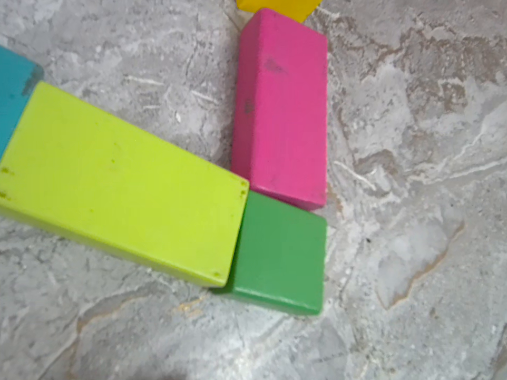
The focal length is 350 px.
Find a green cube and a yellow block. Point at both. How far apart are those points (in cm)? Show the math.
Green cube: pixel (278, 268), depth ~ 10.0 cm
Yellow block: pixel (88, 178), depth ~ 8.3 cm
Difference in the image plane ~ 5.3 cm
Depth difference = 10.0 - 8.3 = 1.7 cm
Straight-line distance = sqrt(difference in the image plane**2 + depth difference**2) = sqrt(5.3**2 + 1.7**2) = 5.6 cm
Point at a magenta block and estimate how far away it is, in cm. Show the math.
Pixel: (278, 154)
Edges: (278, 199), (280, 14)
Apparent size = sqrt((280 - 278)**2 + (199 - 14)**2) = 185 px
True size ~ 5.9 cm
Distance from the camera = focal length * true size / apparent size = 350 * 5.9 / 185 = 11.2 cm
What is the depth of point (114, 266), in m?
0.10
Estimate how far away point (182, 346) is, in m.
0.10
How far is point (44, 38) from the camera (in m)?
0.10
